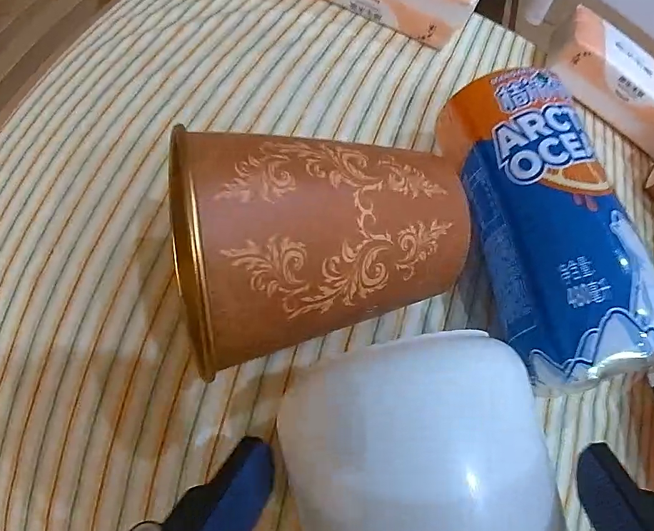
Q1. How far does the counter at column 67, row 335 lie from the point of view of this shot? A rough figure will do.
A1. Roughly 14 cm

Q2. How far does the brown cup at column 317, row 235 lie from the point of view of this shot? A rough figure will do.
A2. Roughly 11 cm

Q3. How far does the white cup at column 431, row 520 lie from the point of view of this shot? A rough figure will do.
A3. Roughly 8 cm

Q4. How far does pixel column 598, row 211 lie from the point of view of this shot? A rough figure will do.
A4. Roughly 13 cm

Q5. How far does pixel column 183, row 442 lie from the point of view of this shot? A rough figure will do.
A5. Roughly 14 cm

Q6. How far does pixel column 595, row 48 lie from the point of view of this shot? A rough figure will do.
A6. Roughly 22 cm

